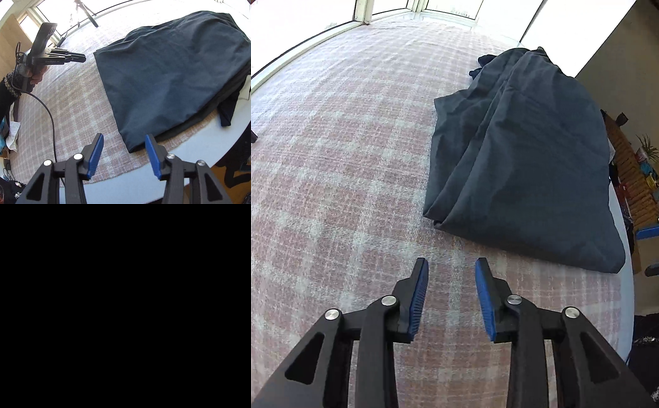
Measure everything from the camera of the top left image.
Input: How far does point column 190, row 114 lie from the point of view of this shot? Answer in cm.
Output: 16.0 cm
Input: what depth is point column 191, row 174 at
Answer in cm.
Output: 5.8 cm
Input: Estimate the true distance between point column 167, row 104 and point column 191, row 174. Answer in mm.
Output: 132 mm
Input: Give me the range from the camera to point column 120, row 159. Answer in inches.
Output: 6.7 in
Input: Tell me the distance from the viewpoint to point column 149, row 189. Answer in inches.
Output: 5.5 in
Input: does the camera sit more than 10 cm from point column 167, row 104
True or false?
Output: true
